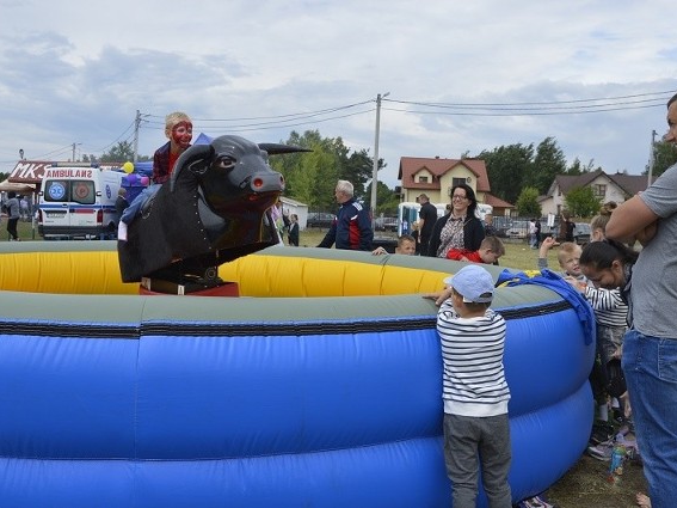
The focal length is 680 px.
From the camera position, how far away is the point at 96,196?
662 inches

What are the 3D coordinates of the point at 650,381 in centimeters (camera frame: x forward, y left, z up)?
(237, -109, -45)

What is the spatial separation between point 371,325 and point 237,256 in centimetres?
143

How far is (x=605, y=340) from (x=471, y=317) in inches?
61.9

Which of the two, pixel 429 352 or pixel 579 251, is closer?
pixel 429 352

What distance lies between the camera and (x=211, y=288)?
13.2 ft

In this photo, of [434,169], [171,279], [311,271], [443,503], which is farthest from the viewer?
[434,169]

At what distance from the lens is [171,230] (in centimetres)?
360

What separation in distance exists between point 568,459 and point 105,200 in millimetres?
15456

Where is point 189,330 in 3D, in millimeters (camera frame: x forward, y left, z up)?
(2528, 553, -283)

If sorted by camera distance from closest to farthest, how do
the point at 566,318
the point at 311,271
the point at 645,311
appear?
the point at 645,311 < the point at 566,318 < the point at 311,271

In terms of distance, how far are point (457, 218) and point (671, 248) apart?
3421 millimetres

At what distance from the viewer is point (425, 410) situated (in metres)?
2.77

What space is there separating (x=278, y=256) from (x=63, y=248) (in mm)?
1780

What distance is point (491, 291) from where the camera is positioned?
8.71 feet

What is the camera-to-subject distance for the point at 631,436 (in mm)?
4030

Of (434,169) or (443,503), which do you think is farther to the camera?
(434,169)

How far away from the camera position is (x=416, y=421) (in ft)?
9.12

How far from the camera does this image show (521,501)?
319 centimetres

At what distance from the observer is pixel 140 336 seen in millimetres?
2489

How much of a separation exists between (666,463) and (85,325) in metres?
2.14

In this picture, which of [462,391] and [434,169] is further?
[434,169]

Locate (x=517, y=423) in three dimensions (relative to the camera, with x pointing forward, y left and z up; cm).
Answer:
(310, -82, -77)
